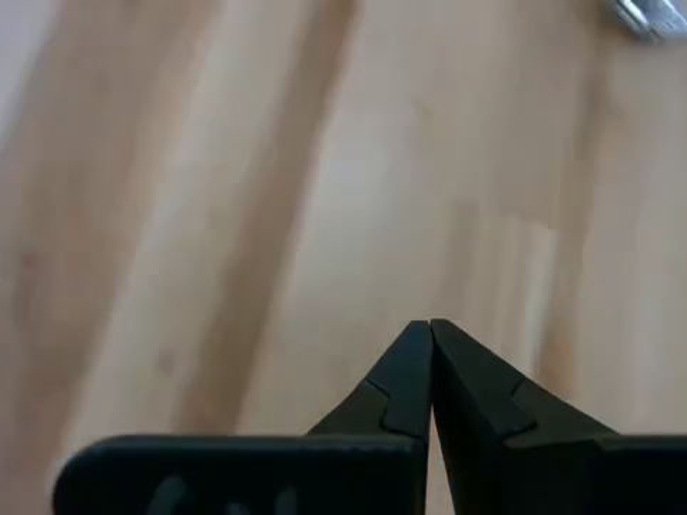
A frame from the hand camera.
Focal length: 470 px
(1) Roughly how far is point [377, 417] from point [659, 100] in the actual scene, in centimetres? No need to be exact.
Solution: 18
(2) Say whether point [659, 100] is located less than 41 cm from the camera that shot this. Yes or no?
Solution: Yes
(3) Given point [377, 417] and point [603, 388], return the one closer to the camera.
Solution: point [377, 417]
(4) Estimate the true distance between point [452, 87] and point [676, 272]. Give it in centimetres. No need to be exact.
Solution: 11
(5) Please tell me the depth of point [72, 182] as seen from the camera. Give it in centimetres. No need to be exact.
Solution: 14
(6) how far is it point [435, 80] to point [603, 388]
Give it in centimetres. No need to be exact.
Solution: 12
